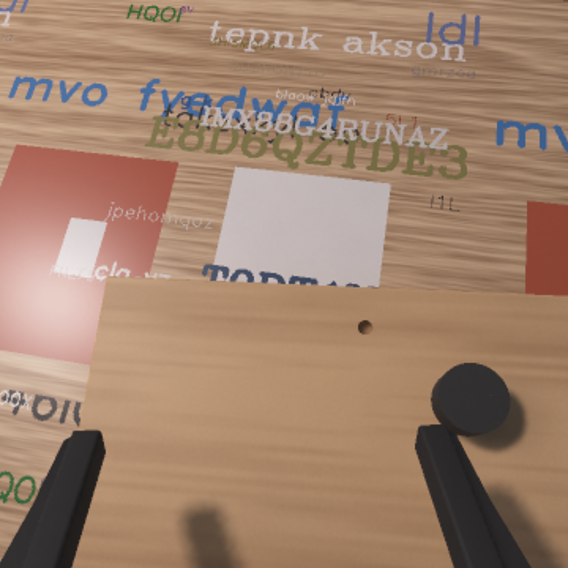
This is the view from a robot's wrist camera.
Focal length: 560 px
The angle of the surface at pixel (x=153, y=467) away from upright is 90 degrees.
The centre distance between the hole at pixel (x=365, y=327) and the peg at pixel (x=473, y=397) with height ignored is 3.3 centimetres.
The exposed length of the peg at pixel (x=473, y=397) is 0.9 centimetres.
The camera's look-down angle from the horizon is 70 degrees.
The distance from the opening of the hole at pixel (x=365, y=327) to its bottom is 0.3 centimetres.
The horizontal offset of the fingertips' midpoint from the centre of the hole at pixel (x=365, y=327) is 4.3 centimetres.
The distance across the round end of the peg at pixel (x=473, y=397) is 1.8 centimetres.
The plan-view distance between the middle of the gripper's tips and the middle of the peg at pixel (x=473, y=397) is 5.4 centimetres.
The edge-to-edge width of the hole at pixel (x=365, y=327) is 0.4 centimetres.
